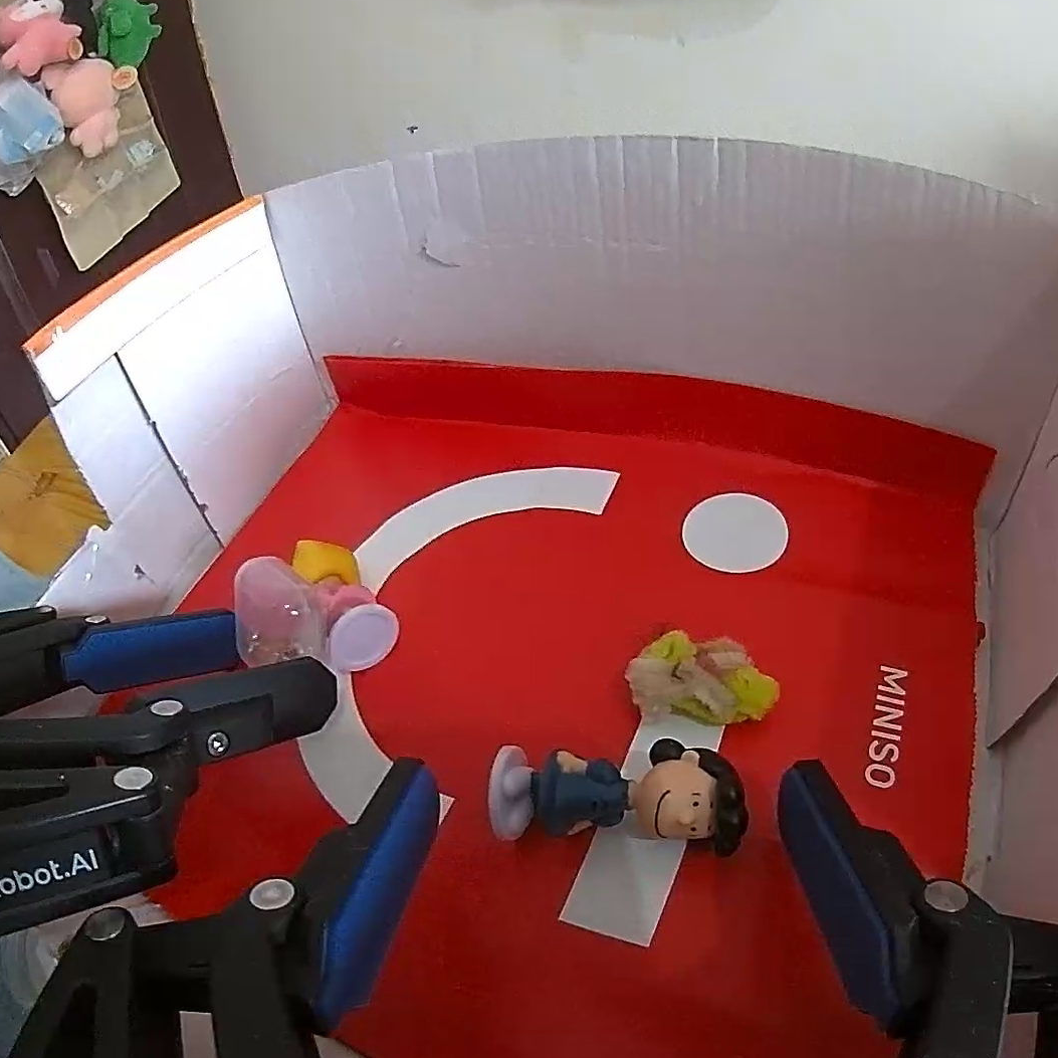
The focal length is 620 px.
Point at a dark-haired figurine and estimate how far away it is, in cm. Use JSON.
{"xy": [619, 798], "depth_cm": 12.5}
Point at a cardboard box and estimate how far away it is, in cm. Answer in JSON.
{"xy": [659, 271], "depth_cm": 16.6}
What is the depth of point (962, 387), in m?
0.151
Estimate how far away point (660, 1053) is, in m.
0.101
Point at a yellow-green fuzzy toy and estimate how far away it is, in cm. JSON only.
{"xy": [698, 676], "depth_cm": 14.1}
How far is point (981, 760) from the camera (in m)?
0.132
